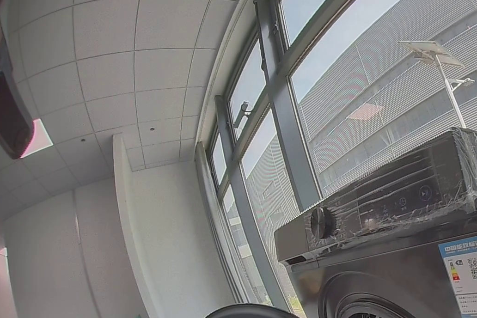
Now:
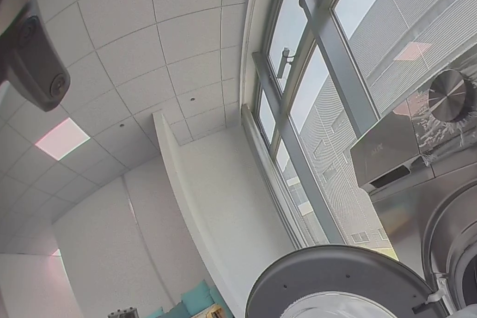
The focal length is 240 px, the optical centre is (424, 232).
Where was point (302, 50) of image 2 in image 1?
[259, 107]
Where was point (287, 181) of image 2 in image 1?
[230, 220]
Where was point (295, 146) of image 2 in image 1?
[241, 191]
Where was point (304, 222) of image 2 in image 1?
[242, 263]
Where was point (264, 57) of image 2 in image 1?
[225, 102]
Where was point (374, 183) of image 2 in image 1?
[287, 261]
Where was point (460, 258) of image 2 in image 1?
out of view
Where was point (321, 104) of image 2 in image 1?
[269, 156]
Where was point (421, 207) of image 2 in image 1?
[315, 283]
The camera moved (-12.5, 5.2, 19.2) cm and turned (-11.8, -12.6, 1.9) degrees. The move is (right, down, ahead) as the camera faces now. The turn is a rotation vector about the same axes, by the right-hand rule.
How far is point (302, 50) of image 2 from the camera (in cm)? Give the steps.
Same point in image 1: (259, 107)
Lens distortion: too large to triangulate
Depth ≈ 152.4 cm
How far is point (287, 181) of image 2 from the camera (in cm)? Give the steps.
Same point in image 1: (230, 220)
Lens distortion: too large to triangulate
Depth ≈ 326.7 cm
